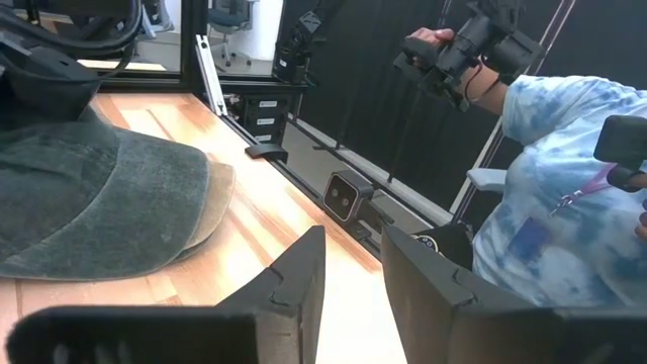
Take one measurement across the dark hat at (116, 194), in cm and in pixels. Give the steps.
Physical span ≈ 12.3 cm
Endpoints: (116, 127), (116, 278)
Apparent span = 278 - 127 = 151 px
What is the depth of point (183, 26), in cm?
56.9
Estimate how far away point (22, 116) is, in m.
0.215
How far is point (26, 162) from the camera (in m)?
0.208
